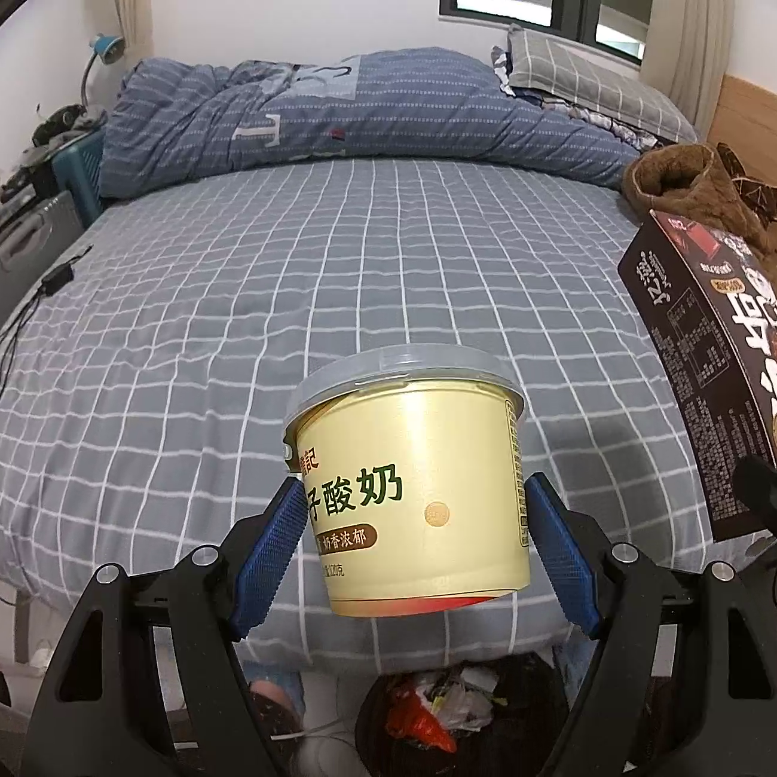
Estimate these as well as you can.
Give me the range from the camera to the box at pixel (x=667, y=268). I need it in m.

0.129 metres

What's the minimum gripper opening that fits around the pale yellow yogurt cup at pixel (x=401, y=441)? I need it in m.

0.062 metres

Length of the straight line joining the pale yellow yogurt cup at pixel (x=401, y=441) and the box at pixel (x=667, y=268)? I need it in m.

0.141 metres

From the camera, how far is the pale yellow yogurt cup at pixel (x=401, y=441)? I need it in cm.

8.9 centimetres

